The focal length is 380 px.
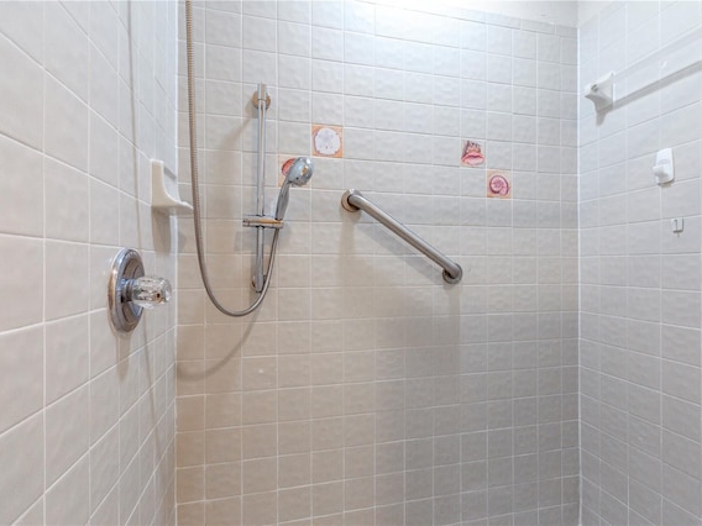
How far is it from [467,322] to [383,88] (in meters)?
0.79

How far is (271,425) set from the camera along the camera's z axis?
111 cm

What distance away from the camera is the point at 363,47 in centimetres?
116

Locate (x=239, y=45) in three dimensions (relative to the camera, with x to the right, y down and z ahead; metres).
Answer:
(-0.31, -0.62, 1.08)

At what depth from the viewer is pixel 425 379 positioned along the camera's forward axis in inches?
47.4

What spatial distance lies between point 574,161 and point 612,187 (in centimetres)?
18

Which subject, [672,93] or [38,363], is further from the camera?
[672,93]

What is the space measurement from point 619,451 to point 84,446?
1406 mm

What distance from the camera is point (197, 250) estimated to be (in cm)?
101

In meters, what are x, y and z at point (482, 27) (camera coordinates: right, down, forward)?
(0.44, -0.78, 1.25)

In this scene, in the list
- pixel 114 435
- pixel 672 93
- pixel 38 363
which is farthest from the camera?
pixel 672 93

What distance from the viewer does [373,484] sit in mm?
1172

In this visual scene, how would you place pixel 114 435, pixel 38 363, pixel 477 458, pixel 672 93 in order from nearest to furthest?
pixel 38 363
pixel 114 435
pixel 672 93
pixel 477 458

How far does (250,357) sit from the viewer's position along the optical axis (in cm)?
110

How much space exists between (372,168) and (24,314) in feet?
3.07

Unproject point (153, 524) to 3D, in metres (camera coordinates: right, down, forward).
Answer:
(-0.44, 0.58, 0.85)

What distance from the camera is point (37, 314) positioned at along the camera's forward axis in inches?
16.6

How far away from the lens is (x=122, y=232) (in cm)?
67

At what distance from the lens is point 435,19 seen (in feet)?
3.98

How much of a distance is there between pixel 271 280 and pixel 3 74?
0.79 m

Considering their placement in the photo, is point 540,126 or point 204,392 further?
point 540,126

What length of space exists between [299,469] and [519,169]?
119cm
